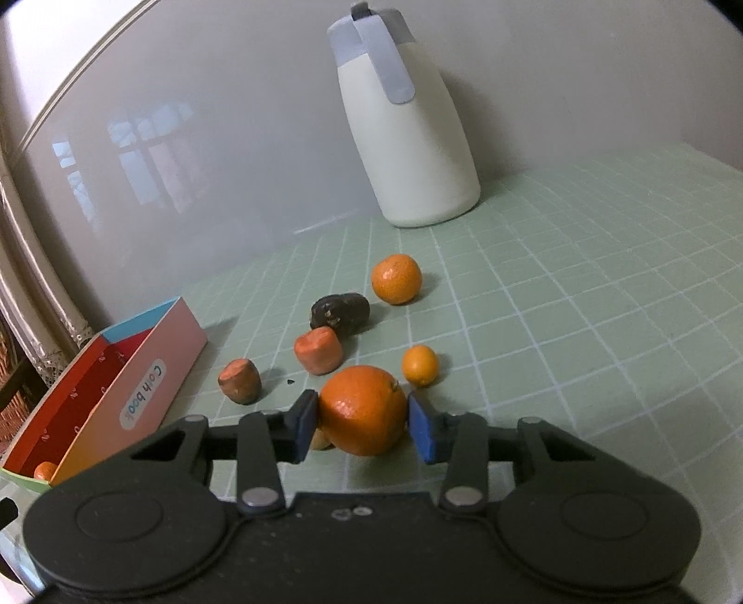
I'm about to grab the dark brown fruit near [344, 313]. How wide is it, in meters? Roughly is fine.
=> 0.04
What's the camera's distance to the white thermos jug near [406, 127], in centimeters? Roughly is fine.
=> 31
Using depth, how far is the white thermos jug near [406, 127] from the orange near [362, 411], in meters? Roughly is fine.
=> 0.30
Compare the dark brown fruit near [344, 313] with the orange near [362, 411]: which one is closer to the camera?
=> orange
